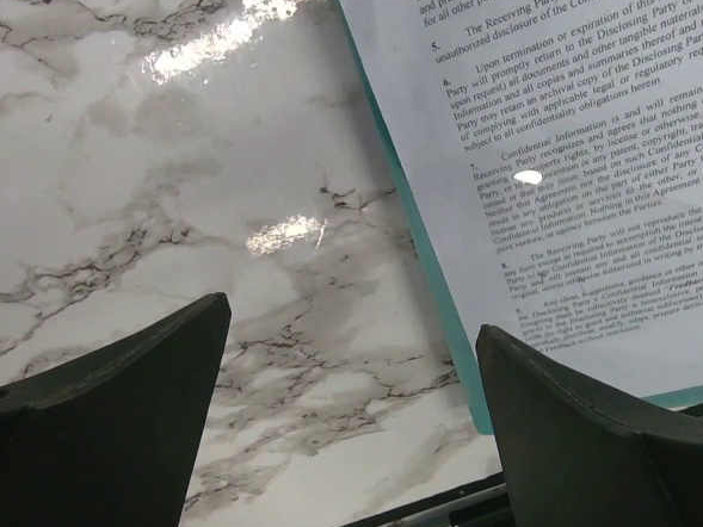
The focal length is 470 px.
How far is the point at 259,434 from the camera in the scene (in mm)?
270

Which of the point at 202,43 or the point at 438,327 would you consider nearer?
the point at 202,43

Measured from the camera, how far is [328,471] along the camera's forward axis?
0.944ft

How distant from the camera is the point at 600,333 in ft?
0.753

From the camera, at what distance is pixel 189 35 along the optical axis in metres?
0.181

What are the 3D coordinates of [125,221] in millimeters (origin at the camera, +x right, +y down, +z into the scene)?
(-100, -19, 210)

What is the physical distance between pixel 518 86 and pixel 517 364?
0.422ft

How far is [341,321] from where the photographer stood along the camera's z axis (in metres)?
0.241

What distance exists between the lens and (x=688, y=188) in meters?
0.196

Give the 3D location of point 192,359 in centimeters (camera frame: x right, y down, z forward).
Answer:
(-4.2, 2.6, 12.5)

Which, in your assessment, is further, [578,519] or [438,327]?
[438,327]

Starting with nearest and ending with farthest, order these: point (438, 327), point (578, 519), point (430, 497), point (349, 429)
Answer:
point (578, 519) → point (438, 327) → point (349, 429) → point (430, 497)

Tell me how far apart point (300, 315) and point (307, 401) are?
0.186ft

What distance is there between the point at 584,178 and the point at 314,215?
0.120m

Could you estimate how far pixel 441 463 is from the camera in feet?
0.962

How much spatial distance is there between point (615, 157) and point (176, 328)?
0.184 meters

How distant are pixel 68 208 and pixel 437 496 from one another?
274 mm

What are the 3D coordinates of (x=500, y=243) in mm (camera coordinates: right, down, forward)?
(70, -9, 216)

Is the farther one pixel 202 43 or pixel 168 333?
pixel 202 43

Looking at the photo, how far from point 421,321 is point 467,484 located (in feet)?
0.447

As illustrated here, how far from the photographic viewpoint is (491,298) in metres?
0.230

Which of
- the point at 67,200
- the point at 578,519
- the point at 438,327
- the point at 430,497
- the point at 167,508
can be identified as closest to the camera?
the point at 578,519

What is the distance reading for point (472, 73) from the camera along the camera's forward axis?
18.7cm
